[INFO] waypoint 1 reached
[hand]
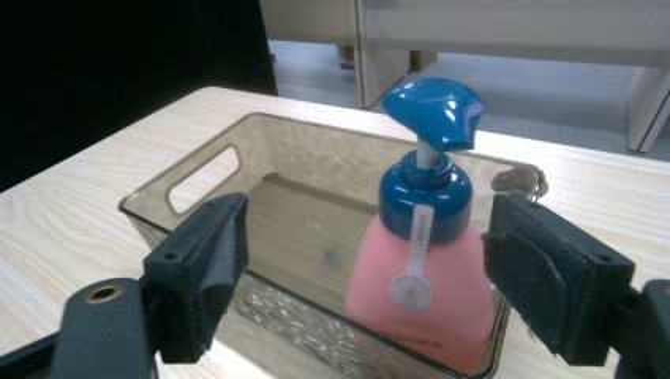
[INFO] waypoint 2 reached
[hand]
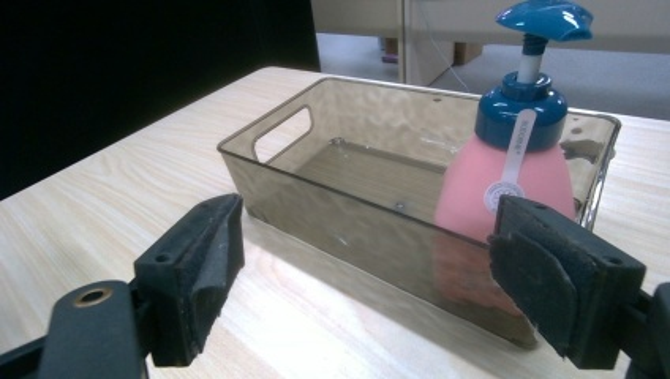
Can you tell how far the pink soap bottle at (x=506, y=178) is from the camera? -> 0.16 metres
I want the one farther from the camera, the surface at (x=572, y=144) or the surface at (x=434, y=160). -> the surface at (x=434, y=160)
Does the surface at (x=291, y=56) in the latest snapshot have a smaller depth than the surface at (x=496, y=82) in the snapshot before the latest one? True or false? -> true
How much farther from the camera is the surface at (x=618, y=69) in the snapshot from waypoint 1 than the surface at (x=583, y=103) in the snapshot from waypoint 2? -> 0.27 metres
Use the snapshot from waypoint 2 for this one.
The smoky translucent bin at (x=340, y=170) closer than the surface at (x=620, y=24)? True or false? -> true
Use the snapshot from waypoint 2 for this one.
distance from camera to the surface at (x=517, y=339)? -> 0.20 metres
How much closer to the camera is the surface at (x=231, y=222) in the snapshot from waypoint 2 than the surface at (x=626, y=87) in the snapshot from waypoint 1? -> 1.69 metres
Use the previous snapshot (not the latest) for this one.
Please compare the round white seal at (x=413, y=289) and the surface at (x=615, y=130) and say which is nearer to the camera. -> the round white seal at (x=413, y=289)
